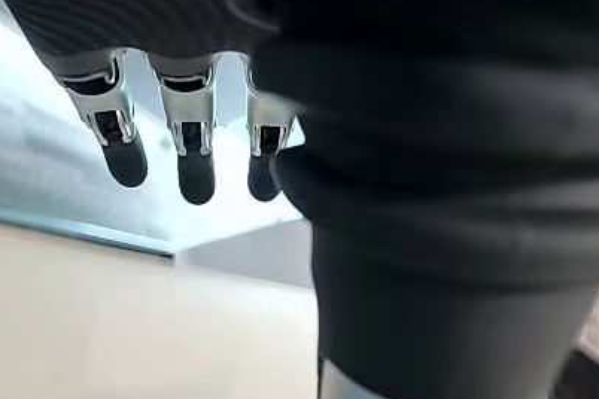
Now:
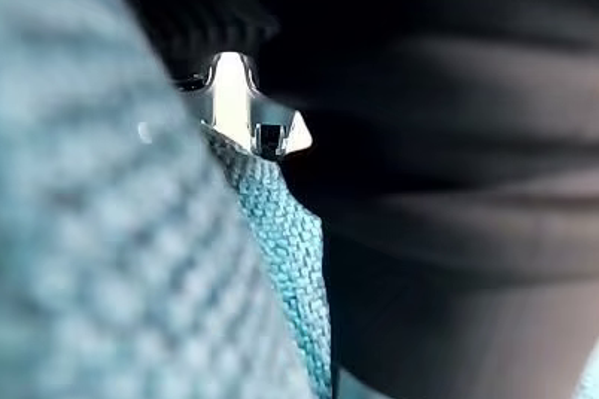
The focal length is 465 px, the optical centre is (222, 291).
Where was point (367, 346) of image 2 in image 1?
on the gripper
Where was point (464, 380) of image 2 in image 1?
on the gripper
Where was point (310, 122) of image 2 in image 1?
on the gripper
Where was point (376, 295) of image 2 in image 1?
on the gripper
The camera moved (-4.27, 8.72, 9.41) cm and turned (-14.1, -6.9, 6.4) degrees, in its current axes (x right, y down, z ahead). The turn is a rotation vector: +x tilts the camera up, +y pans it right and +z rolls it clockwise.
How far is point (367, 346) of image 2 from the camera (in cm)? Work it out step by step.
Match in image 1: it moves with the camera, so can't triangulate
Depth: about 6.8 cm
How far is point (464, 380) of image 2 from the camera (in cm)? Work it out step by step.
Match in image 1: it moves with the camera, so can't triangulate
Depth: about 6.2 cm
